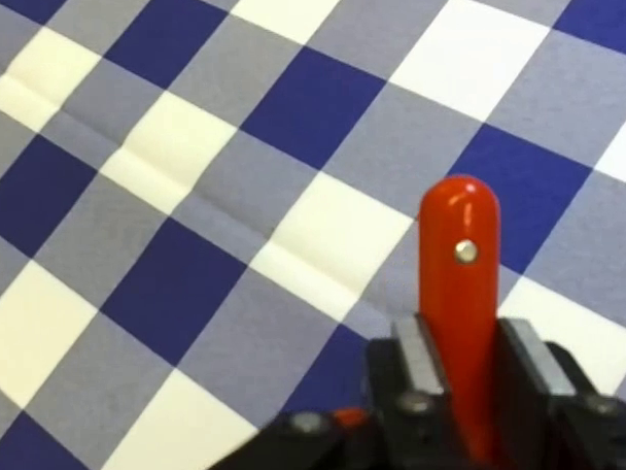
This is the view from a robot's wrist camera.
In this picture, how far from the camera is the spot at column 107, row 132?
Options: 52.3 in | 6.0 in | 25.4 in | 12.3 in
12.3 in
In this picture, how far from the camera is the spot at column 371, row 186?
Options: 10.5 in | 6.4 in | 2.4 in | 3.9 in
10.5 in
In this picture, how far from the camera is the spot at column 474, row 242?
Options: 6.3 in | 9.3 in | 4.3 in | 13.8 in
6.3 in
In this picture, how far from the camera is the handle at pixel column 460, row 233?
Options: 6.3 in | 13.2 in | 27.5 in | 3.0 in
6.3 in
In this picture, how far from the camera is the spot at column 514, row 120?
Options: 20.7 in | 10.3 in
10.3 in
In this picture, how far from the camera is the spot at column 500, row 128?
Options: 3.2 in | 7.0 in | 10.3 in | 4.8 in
10.3 in
